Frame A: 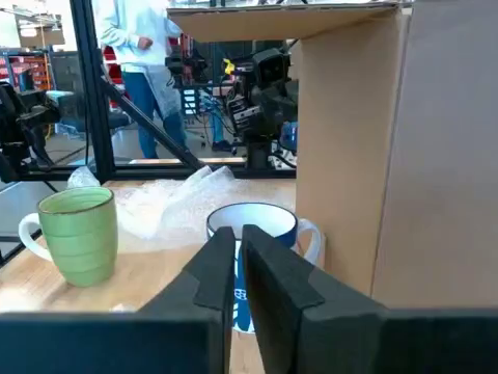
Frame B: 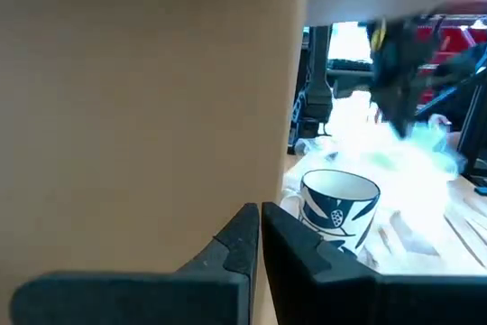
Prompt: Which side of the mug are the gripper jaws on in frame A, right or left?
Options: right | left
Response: right

